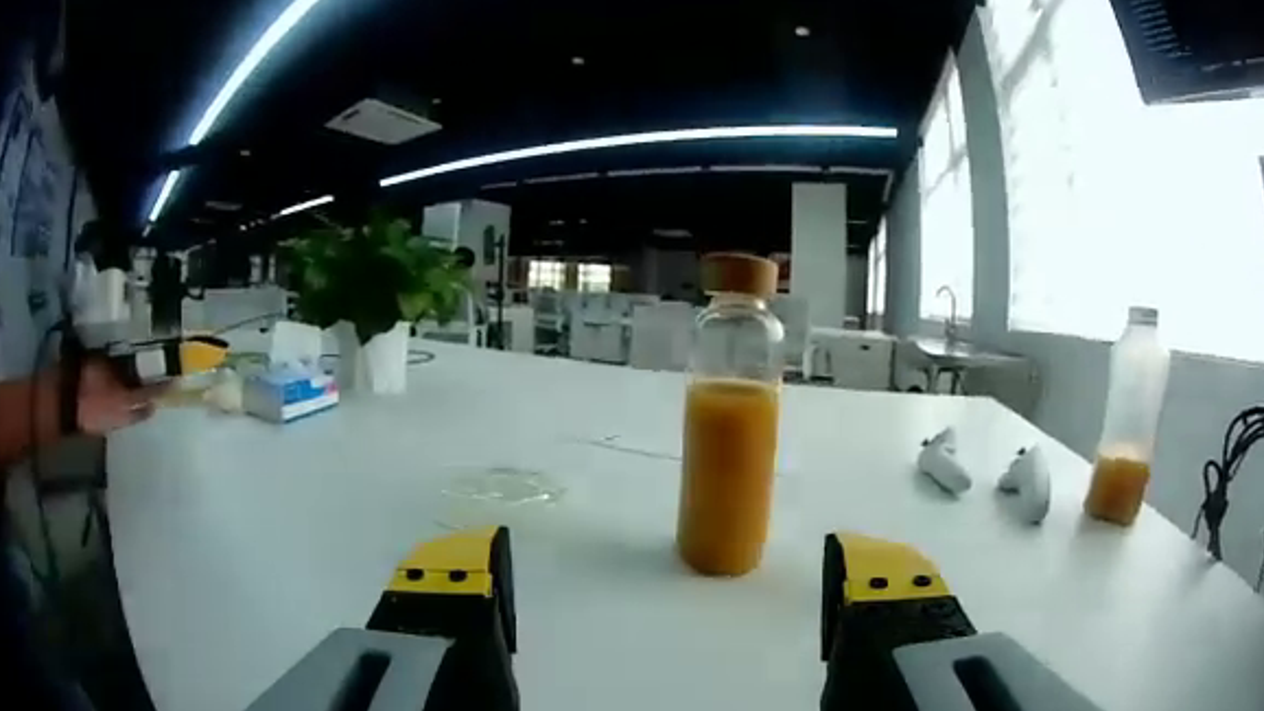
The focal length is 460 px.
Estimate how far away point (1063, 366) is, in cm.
113.3
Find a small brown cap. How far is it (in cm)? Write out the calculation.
Position in the image: (731, 274)
Endpoints: (702, 270), (778, 277)
Apparent size = √((778 − 702)² + (277 − 270)²) = 76 px
Physical size ≈ 5.0 cm
Distance = focal length × physical size ÷ apparent size = 460 × 5.0 ÷ 76 = 30.3 cm
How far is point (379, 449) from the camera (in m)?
0.448
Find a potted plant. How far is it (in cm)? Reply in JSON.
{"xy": [370, 276], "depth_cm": 63.1}
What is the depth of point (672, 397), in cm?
92.0
